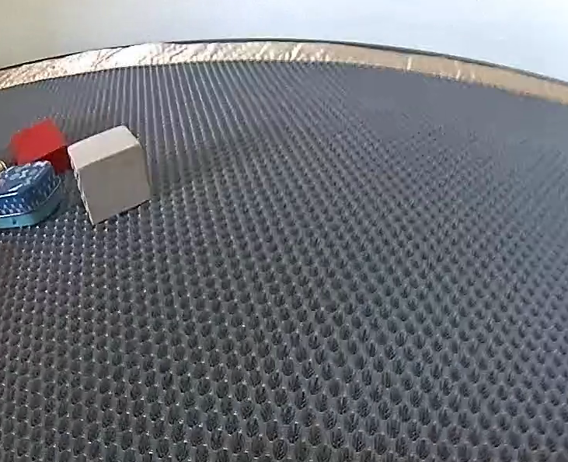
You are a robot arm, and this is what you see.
Calculate the distance from the off-white cube located at (109, 173) to pixel (67, 205). Use metres.
0.043 m
What's the depth of the small embossed blue tin in this frame in metres?
0.230 m
distance pixel (500, 125) and pixel (45, 350)
Use metres.
0.290 m
How far does pixel (19, 323) lie from the point of view of this shot in metres?
0.185 m
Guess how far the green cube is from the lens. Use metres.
Can't see any green cube
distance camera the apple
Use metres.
Not in the image
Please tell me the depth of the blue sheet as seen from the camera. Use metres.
No blue sheet in this image
